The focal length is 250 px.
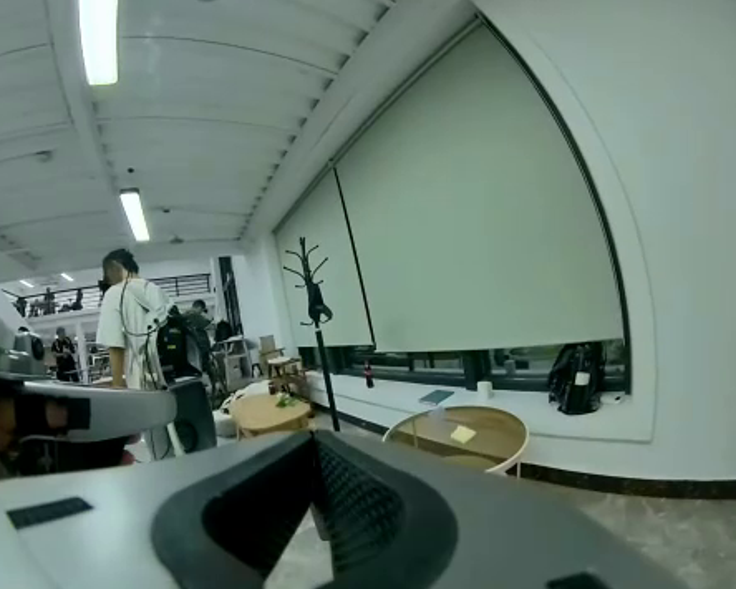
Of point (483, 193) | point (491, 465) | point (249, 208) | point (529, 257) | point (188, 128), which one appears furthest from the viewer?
point (249, 208)

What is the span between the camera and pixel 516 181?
4.086 feet

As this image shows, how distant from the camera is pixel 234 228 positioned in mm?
3804

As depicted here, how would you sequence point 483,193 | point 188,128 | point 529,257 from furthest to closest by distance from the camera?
1. point 188,128
2. point 483,193
3. point 529,257

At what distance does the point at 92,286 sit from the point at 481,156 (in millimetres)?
5976

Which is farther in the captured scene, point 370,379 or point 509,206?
point 370,379

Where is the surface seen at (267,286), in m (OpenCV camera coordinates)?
(-1.527, -0.142, 3.624)

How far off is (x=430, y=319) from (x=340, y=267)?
3.641 ft

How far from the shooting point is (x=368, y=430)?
2.09 m

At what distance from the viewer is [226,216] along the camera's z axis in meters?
3.34

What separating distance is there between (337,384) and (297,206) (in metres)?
2.21

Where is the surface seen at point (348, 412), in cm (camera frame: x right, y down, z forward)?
(-16.0, 115.8, 231.0)

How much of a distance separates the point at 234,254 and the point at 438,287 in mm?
3953

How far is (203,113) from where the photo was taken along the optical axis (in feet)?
5.12

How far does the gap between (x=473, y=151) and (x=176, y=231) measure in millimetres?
3993

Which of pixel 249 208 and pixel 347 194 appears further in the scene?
pixel 249 208

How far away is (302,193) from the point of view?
2.89 m

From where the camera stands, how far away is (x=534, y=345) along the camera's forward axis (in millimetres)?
1256

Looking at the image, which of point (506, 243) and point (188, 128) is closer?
point (506, 243)

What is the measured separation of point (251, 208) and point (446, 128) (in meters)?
2.93

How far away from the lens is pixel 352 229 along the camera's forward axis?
2302 millimetres

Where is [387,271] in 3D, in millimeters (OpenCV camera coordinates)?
(155, -188, 2042)

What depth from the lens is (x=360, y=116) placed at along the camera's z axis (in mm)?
1920
